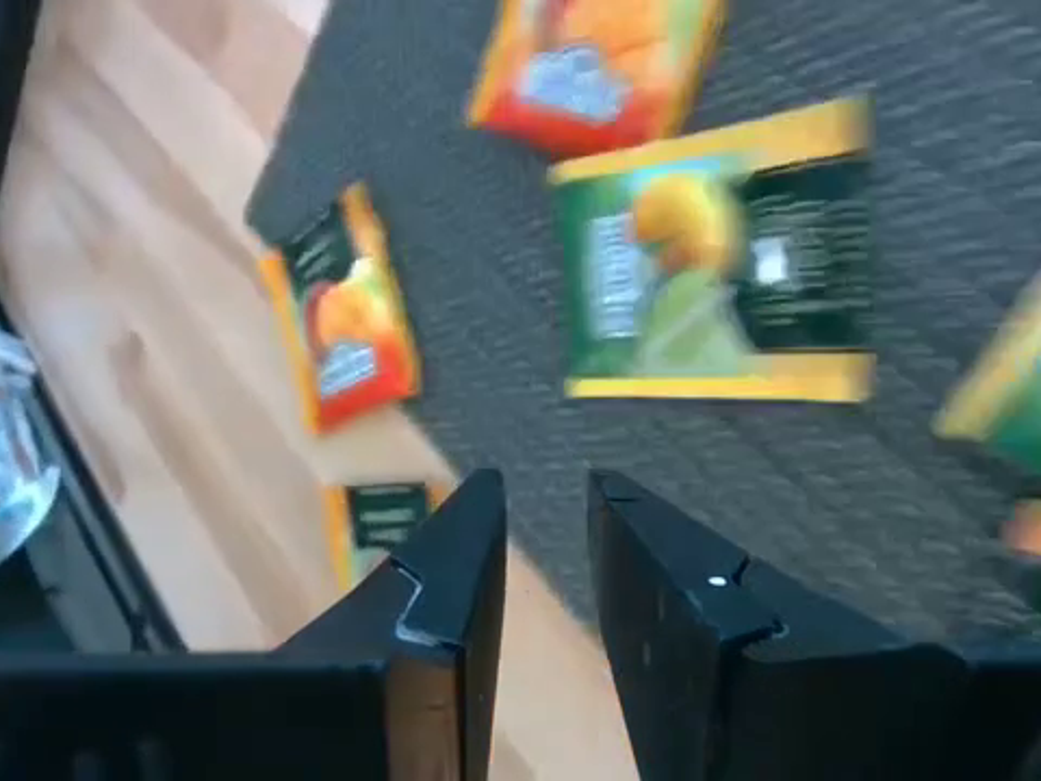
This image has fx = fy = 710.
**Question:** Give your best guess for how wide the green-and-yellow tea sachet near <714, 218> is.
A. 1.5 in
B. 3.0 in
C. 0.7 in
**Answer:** B

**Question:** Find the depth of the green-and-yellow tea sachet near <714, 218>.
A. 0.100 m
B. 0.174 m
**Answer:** B

